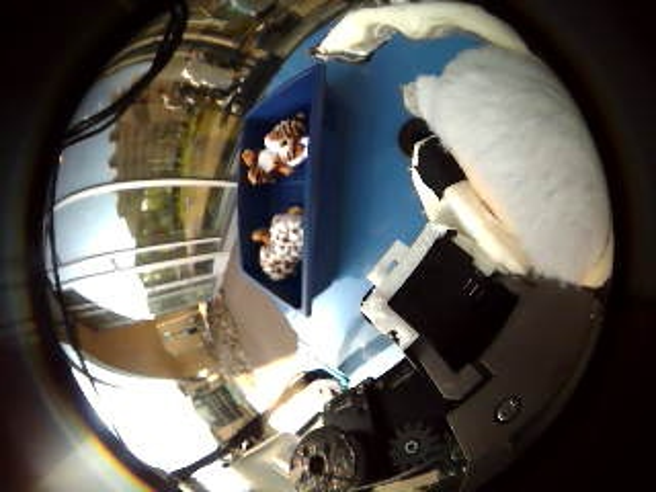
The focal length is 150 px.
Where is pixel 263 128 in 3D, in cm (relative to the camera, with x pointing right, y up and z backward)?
(-15.6, 28.0, -31.2)

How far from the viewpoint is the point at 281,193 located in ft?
1.185

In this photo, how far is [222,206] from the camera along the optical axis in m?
1.864

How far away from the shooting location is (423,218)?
7.76 inches

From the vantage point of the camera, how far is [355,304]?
0.285 m

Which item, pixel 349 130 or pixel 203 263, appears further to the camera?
pixel 203 263

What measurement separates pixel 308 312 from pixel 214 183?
1869mm

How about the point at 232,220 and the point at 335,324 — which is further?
the point at 232,220

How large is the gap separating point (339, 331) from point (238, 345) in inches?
185.83

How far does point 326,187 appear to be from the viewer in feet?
0.735

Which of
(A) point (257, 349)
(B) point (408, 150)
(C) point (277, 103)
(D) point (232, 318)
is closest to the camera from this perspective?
(B) point (408, 150)

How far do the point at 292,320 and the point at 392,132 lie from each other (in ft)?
1.663

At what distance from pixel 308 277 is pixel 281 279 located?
5.45 inches

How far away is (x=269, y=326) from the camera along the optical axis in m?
2.092

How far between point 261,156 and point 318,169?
0.196m

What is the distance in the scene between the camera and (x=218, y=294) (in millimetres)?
3630

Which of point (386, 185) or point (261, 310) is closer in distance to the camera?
point (386, 185)

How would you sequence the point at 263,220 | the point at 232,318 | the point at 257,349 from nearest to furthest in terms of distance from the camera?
the point at 263,220 < the point at 257,349 < the point at 232,318

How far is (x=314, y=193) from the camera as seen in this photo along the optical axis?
0.609 feet

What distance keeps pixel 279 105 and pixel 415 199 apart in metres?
0.311

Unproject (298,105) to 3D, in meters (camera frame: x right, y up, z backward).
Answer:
(-0.058, 0.272, -0.243)

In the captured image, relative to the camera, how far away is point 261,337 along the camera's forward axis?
238.0cm

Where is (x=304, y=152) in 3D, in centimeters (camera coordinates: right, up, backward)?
(-4.2, 16.4, -26.2)
